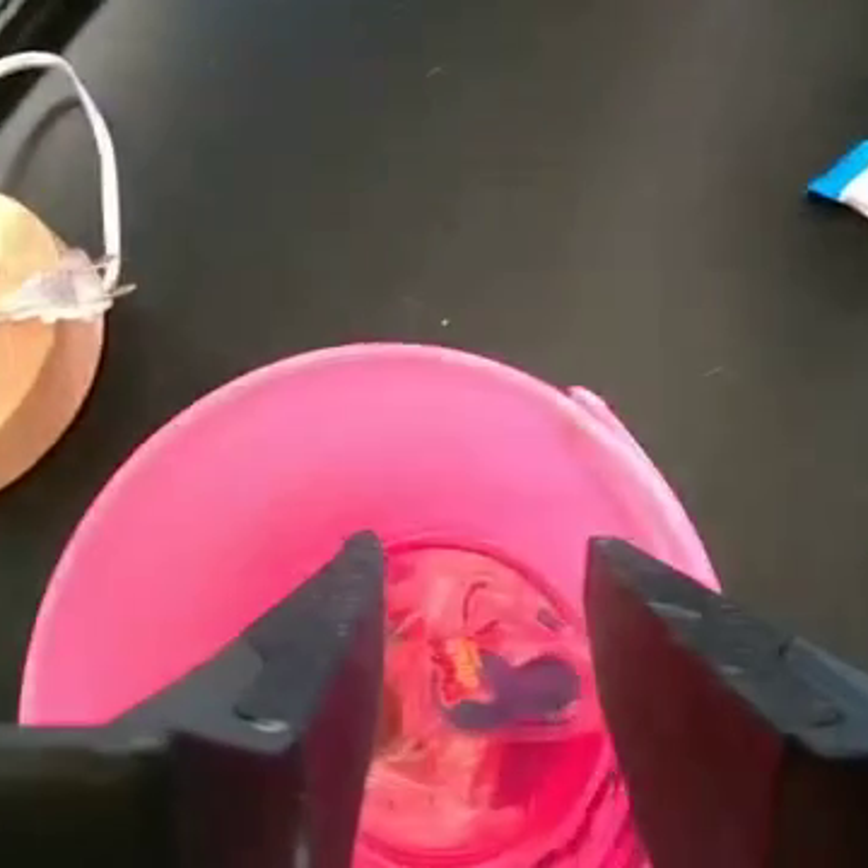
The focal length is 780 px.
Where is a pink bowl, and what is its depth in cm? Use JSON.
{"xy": [401, 442], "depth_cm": 20.5}
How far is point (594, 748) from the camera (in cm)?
24.1
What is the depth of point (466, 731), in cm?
24.7
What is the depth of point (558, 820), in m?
0.239
